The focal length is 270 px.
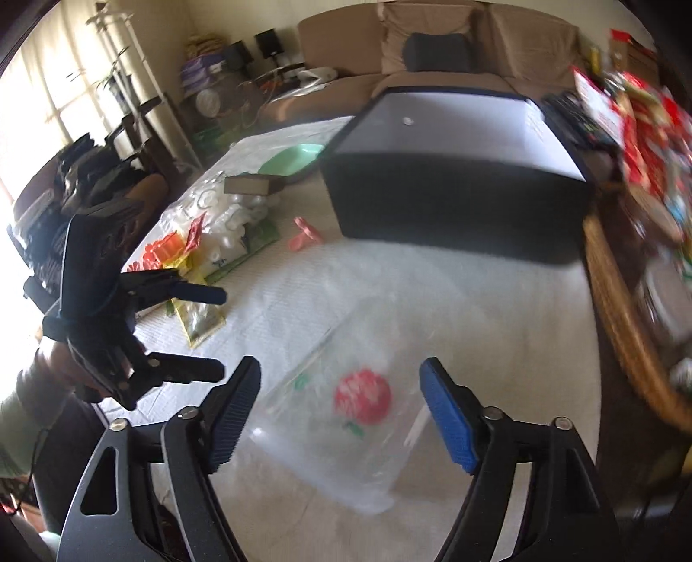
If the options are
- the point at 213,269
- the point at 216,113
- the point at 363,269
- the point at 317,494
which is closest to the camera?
the point at 317,494

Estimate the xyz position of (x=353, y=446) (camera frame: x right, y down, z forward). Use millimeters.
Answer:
(11, 126, 184)

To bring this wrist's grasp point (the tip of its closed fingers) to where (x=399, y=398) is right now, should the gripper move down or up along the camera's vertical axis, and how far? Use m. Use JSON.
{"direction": "down", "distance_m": 0.054}

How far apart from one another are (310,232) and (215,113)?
6.060 feet

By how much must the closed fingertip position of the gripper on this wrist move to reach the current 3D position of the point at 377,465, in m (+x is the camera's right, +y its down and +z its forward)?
(0.028, 0.100, 0.041)

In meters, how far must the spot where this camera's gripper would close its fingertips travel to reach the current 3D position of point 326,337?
0.125

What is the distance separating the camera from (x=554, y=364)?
171 mm

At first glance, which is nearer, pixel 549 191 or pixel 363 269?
pixel 549 191

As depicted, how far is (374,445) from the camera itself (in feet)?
0.593

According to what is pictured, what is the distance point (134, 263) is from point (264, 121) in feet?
3.656

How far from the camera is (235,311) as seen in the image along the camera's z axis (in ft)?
0.984

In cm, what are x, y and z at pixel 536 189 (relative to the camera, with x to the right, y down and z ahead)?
(17.0, -8.4, 17.3)

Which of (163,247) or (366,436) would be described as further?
(163,247)

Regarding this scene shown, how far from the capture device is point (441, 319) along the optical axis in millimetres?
233

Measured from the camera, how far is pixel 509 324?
0.684 ft

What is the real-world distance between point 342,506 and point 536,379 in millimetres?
188

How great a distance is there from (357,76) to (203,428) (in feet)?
5.172

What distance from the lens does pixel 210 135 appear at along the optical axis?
4.751ft

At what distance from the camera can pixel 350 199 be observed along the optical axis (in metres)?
0.272

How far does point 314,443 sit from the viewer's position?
191mm

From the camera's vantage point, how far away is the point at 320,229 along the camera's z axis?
35.4 centimetres

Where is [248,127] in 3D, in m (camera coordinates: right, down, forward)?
(-0.510, -0.893, 1.242)

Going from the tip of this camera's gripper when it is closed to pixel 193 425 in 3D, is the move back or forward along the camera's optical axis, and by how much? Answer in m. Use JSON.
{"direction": "back", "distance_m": 0.060}

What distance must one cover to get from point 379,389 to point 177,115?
5.451ft

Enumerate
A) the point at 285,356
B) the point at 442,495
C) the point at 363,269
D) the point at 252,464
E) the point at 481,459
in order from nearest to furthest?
the point at 481,459
the point at 442,495
the point at 252,464
the point at 285,356
the point at 363,269

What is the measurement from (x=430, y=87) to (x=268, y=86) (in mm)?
1165
